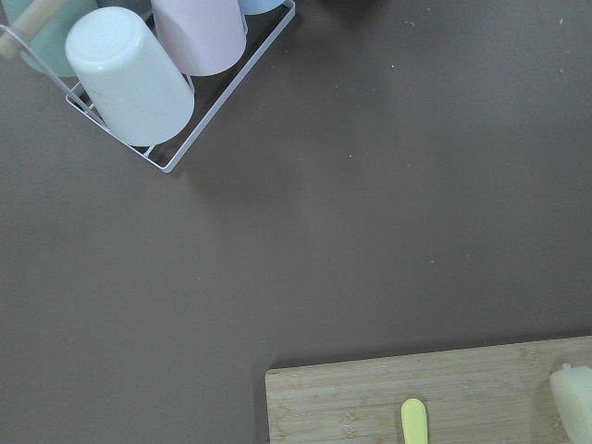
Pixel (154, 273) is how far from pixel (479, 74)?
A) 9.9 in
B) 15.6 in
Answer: B
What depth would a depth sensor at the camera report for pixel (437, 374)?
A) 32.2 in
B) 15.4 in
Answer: B
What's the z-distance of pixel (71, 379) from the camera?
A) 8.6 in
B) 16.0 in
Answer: B
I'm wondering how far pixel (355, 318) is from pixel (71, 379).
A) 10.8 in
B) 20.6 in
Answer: A
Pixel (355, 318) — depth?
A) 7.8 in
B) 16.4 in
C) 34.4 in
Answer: B
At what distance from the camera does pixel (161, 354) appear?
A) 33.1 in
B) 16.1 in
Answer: B
